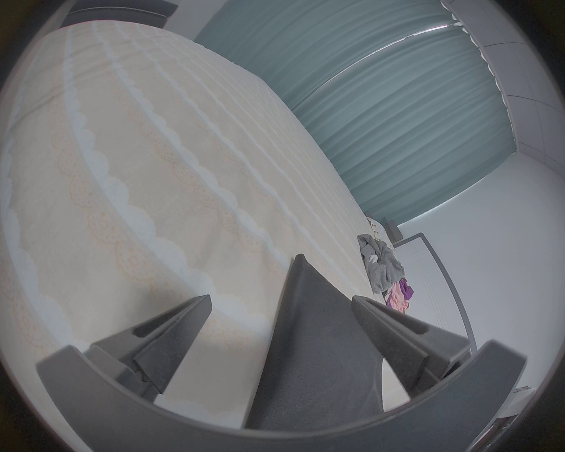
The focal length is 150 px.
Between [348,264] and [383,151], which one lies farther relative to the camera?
[383,151]

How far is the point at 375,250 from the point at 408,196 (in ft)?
4.62

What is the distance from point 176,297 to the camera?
0.253ft

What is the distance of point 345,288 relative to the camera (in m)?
0.27

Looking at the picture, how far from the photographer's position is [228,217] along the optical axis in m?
0.14

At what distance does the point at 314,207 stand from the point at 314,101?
1.37 metres

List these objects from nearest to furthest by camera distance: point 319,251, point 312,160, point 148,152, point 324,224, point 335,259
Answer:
point 148,152 → point 319,251 → point 335,259 → point 324,224 → point 312,160

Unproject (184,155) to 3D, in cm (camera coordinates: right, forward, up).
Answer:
(-9.4, 12.5, 6.9)

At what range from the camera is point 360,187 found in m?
1.48

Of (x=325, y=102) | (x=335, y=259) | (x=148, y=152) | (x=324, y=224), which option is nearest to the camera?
(x=148, y=152)

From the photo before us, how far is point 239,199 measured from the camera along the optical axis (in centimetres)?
15.9

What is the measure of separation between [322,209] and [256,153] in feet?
0.67

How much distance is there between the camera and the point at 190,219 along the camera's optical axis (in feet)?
0.35

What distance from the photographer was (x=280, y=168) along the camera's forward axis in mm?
277

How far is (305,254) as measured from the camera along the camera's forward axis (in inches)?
8.28

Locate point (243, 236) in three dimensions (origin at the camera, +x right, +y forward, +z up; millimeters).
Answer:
(-36, 142, -9)

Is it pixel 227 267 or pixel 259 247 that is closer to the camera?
pixel 227 267

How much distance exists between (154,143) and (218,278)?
0.433ft

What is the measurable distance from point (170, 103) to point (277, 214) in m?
0.20

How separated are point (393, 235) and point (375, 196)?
1.567 ft

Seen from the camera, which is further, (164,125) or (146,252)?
(164,125)

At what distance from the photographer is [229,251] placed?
12.3 centimetres

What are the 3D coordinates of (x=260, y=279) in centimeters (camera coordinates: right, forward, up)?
(-1.9, 13.4, -4.8)
